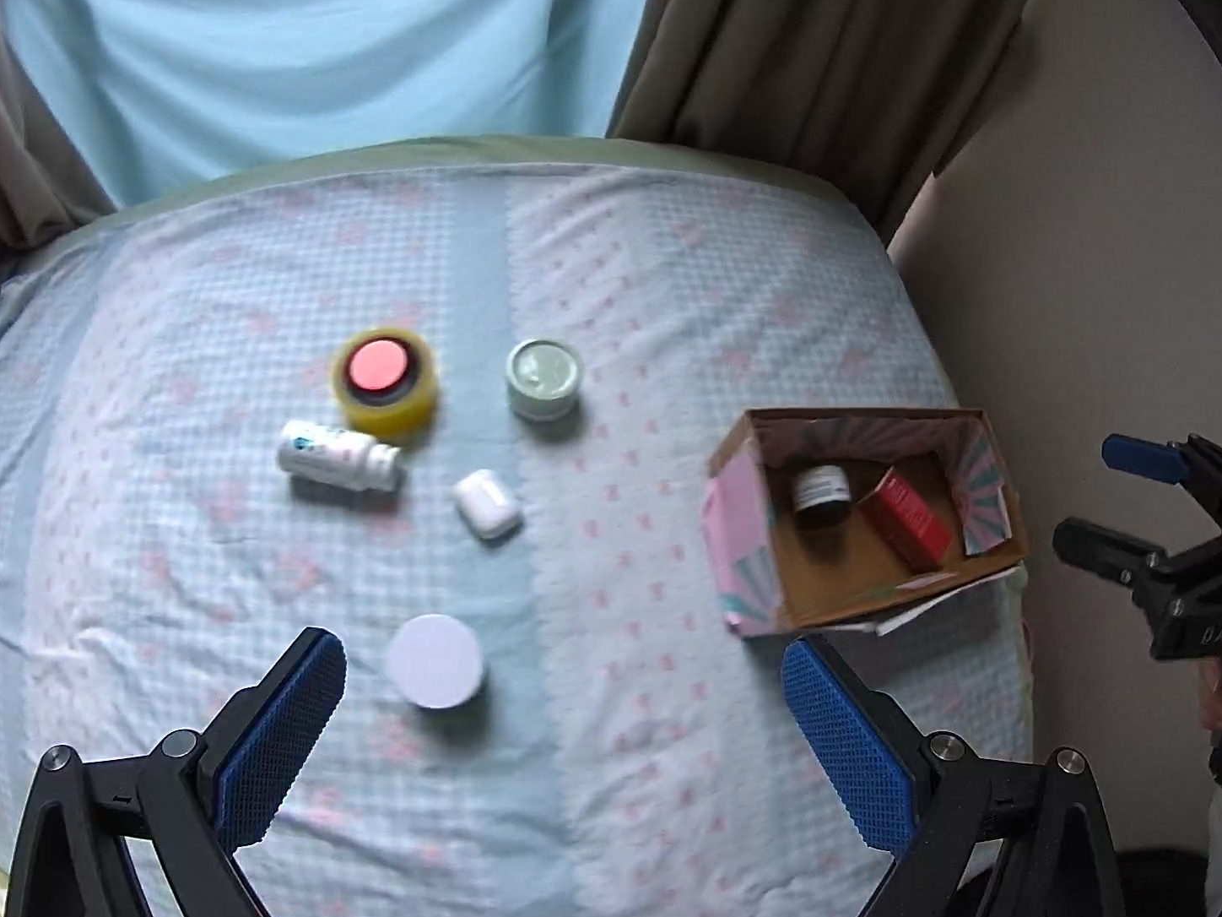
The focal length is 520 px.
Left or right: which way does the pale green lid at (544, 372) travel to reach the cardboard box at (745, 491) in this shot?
right
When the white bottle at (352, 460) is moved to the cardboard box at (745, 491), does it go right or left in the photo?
right
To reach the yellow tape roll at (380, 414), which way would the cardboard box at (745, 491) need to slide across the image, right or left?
left
